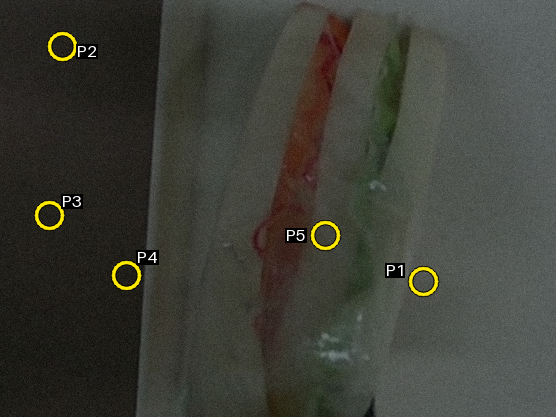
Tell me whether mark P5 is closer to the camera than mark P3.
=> Yes
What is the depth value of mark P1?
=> It's 221 millimetres away.
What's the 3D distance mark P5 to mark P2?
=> Straight line: 138 millimetres.
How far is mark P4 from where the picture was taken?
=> Estimated at 245 millimetres.
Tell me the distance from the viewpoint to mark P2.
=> I'd say 220 millimetres.
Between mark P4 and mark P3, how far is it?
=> About 35 millimetres apart.
